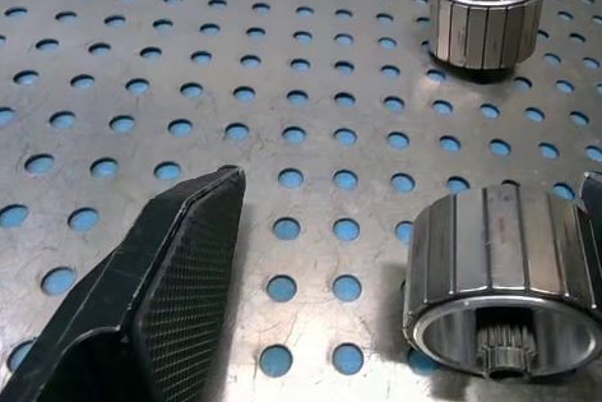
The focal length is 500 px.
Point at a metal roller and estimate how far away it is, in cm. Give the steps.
Location: (505, 291)
Edge pixels: (507, 186), (507, 375)
Apparent span = 375 - 186 = 189 px
True span ~ 3.2 cm
Depth = focal length * true span / apparent span = 500 * 3.2 / 189 = 8.5 cm
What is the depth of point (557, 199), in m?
0.091
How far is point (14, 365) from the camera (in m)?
0.087
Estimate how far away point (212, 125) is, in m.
0.130
